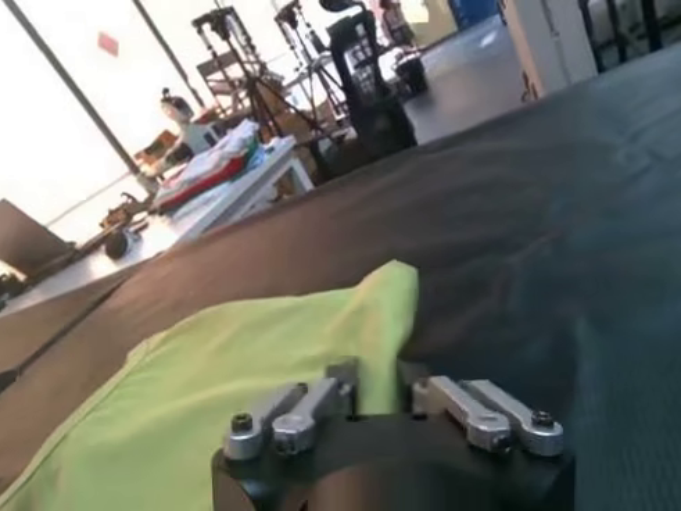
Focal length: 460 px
Determine whether pixel (106, 147) or pixel (518, 236) is closer to the camera. Pixel (518, 236)
Determine whether pixel (38, 68) or pixel (458, 160) is closer to the camera. Pixel (458, 160)
Determine whether pixel (76, 163) or pixel (244, 356) is closer to the camera. Pixel (244, 356)
